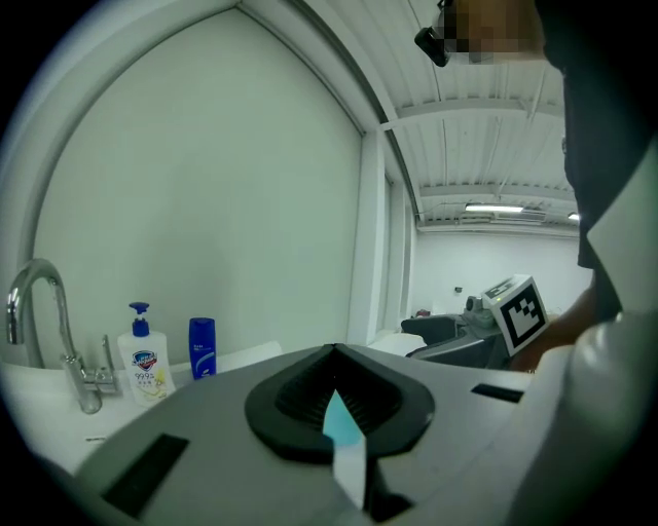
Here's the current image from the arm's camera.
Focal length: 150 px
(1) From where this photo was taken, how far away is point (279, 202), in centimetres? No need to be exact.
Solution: 62 centimetres
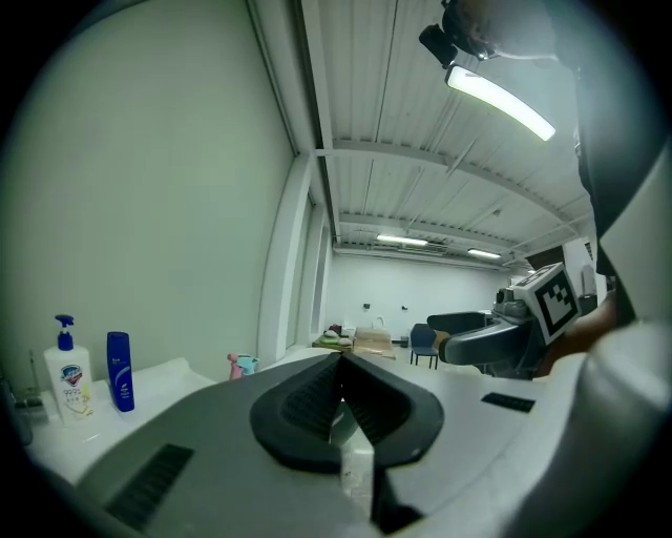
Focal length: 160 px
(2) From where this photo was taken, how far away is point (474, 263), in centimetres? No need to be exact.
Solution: 380 centimetres
